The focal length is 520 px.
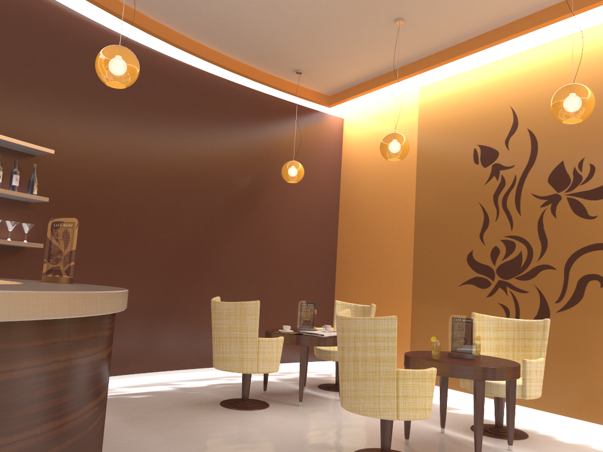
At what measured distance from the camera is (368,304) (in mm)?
7223

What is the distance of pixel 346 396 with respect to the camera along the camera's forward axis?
3555mm

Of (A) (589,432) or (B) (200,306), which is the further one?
(B) (200,306)

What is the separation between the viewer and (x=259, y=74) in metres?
6.96

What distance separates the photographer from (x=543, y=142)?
5.42 metres

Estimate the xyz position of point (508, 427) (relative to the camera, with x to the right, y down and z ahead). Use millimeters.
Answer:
(1613, 1572, 4070)

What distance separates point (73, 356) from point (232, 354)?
9.16 ft

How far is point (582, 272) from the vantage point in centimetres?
495

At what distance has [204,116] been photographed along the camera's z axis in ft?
21.5

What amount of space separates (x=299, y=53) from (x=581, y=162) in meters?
3.40

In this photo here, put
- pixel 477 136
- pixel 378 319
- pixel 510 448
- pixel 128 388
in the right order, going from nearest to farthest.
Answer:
pixel 378 319 → pixel 510 448 → pixel 128 388 → pixel 477 136

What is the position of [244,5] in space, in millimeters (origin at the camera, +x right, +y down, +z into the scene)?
(-590, -2268, 5370)

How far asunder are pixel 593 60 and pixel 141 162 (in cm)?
481

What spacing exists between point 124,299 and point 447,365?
7.74ft

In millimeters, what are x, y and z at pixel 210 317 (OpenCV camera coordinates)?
(-1133, 1140, 6503)

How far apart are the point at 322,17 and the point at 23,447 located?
16.0 ft

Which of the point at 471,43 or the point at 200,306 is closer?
the point at 471,43

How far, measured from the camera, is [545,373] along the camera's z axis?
5122mm

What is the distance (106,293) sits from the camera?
2241 millimetres

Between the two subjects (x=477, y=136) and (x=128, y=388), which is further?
(x=477, y=136)

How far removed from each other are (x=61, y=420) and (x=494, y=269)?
4782mm

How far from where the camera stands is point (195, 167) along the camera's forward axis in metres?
6.44

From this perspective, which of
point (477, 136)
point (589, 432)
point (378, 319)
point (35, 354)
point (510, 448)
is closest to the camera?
point (35, 354)
